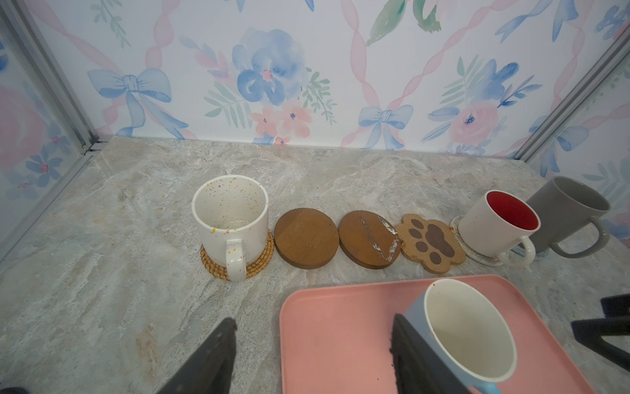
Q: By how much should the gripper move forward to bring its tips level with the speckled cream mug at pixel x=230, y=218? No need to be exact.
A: Around 0.23 meters to go.
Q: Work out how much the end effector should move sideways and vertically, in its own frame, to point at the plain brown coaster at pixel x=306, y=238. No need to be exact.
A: To line the gripper up with the plain brown coaster at pixel x=306, y=238 in its own frame, it should move 0.01 meters to the left and 0.12 meters down.
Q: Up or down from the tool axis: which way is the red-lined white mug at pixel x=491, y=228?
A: For pointing at the red-lined white mug at pixel x=491, y=228, the required vertical shift in the end effector's frame is down.
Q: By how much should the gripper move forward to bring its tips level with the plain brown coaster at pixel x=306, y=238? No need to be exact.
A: Around 0.23 meters to go.
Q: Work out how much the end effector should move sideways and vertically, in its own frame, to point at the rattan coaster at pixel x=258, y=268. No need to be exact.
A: The in-plane displacement from the gripper axis to the rattan coaster at pixel x=258, y=268 amounts to 0.08 meters to the left and 0.14 meters down.
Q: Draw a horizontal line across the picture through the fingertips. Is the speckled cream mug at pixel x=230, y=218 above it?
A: Yes.
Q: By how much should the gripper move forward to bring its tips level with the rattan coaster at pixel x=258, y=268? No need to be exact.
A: Around 0.18 meters to go.
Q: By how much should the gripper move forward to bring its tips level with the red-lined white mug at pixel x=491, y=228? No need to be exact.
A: Around 0.24 meters to go.
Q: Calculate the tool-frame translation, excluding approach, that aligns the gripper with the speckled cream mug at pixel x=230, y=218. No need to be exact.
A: Aligning the claw with the speckled cream mug at pixel x=230, y=218 in the gripper's own frame takes 0.13 meters to the left and 0.09 meters down.
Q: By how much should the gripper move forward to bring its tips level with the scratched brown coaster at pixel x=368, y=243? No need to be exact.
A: Around 0.24 meters to go.
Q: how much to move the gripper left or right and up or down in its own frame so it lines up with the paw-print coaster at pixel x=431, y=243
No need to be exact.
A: The alignment correction needed for the paw-print coaster at pixel x=431, y=243 in the gripper's own frame is 0.22 meters to the right and 0.16 meters down.
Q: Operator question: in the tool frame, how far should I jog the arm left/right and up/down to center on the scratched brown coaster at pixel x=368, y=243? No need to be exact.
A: You'd move 0.10 meters to the right and 0.14 meters down.
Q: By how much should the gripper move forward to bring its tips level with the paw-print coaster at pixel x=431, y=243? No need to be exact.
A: Around 0.26 meters to go.
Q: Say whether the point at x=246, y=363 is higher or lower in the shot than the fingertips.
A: The point at x=246, y=363 is lower in the shot.
